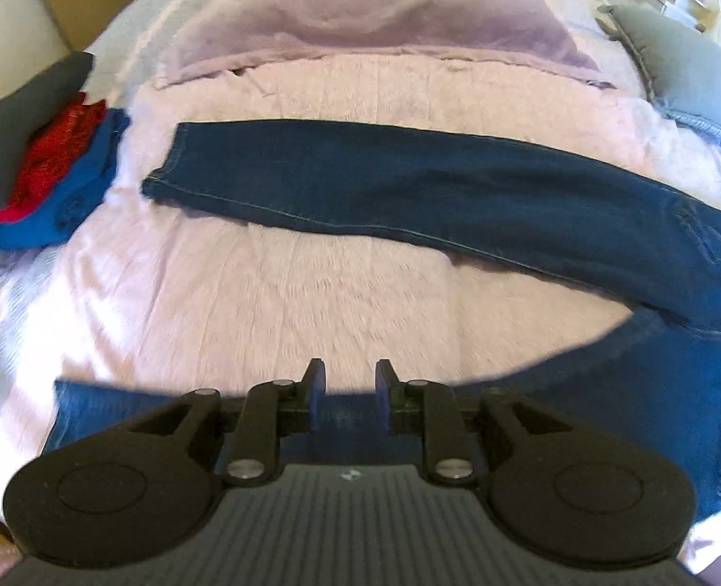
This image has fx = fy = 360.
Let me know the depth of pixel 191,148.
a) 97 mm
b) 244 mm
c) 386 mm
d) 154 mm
c
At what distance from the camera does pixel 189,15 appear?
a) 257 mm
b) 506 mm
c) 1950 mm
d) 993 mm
b
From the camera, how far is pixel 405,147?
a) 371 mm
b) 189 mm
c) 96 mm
a
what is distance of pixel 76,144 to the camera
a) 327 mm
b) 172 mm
a
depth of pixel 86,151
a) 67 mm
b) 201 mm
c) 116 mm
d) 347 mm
d
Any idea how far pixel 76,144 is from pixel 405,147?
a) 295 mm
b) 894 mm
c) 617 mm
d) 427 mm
d
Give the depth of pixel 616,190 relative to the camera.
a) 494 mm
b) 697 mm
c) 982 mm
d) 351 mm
d
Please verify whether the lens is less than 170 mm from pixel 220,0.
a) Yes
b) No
b
